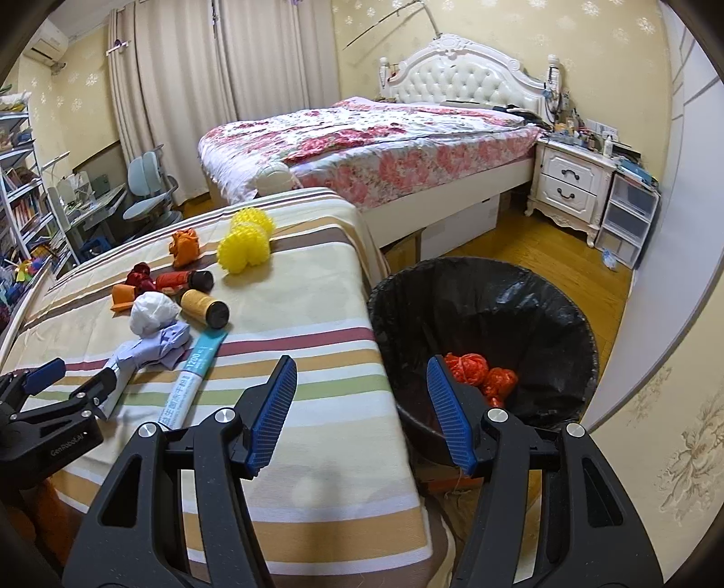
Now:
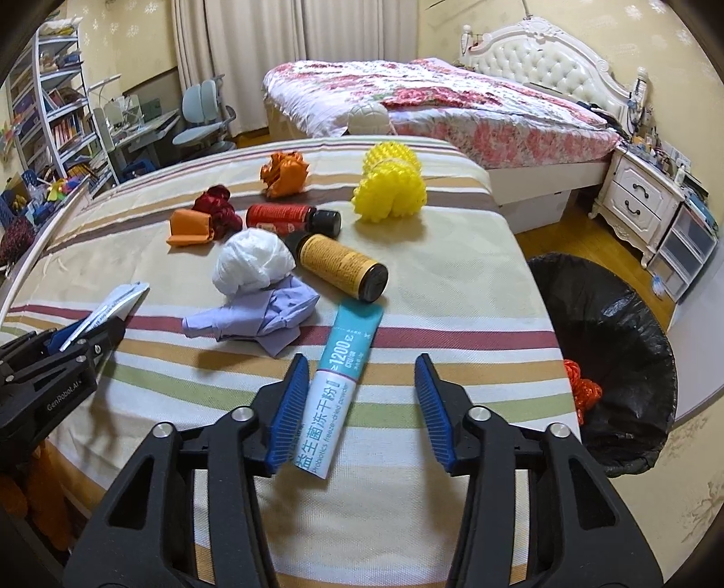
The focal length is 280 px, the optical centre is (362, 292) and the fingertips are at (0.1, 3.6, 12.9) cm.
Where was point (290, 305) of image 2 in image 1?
[171, 336]
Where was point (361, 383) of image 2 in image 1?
[207, 379]
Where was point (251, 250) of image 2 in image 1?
[145, 304]
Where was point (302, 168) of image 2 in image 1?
[192, 241]
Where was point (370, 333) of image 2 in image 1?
[214, 347]
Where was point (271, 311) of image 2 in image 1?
[163, 341]
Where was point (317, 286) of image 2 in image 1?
[191, 322]
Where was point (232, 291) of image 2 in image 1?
[140, 332]
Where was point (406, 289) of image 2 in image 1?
[245, 316]
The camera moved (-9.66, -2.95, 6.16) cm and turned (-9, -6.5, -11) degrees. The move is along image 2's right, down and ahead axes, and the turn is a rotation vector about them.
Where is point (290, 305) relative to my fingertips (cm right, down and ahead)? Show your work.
Match in image 1: (171, 336)
Lens distortion: too large to triangulate
Depth ≈ 13.9 cm
Right of the camera = (x - centre x) · depth / focal length = (290 - 362) · 13.9 / 280 = -3.6 cm
Down from the camera = (y - centre y) · depth / focal length = (305 - 292) · 13.9 / 280 = 0.6 cm
Offset = (right, down, depth) - fingertips = (-3.6, 0.6, 13.9) - (0.1, 3.6, 12.9) = (-3.7, -3.0, 1.0) cm
Between the fingers? no
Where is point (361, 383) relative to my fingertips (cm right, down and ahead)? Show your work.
Match in image 1: (207, 379)
Lens distortion: too large to triangulate
Depth ≈ 12.7 cm
Right of the camera ≈ 0.0 cm
Down from the camera ≈ 4.3 cm
Offset = (right, down, depth) - fingertips = (0.0, 4.3, 12.7) - (0.1, 3.6, 12.9) = (-0.1, 0.7, -0.2) cm
Between the fingers? yes
